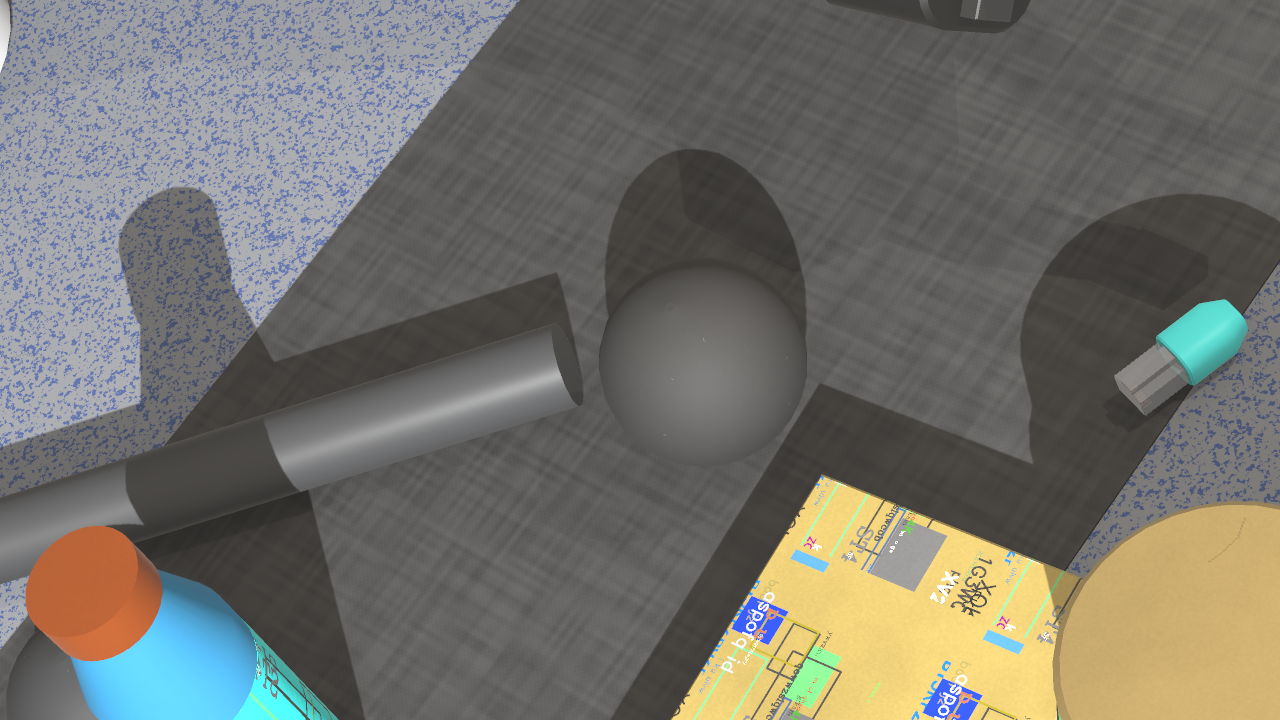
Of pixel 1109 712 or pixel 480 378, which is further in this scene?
pixel 480 378

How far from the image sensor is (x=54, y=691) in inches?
32.74

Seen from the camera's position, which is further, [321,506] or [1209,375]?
[321,506]

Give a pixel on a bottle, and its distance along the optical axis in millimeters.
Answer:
[156, 638], 755 millimeters

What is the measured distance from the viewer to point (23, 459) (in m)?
0.953

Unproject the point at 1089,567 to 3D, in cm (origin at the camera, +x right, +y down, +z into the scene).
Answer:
(11.7, 5.4, 81.2)

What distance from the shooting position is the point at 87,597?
0.745m

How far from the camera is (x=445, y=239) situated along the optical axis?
0.942 metres

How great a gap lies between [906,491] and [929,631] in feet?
0.242

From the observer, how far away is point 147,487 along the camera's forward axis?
89.8 centimetres

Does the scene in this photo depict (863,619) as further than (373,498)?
No

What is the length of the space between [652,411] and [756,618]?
0.069 metres

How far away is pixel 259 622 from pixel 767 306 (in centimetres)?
17.7

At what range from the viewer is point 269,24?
101.6cm

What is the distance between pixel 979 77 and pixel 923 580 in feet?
0.612

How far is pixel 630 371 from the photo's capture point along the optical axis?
830mm

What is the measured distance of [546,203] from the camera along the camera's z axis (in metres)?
0.936

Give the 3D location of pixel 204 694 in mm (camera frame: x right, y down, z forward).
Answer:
(-107, 82, 767)
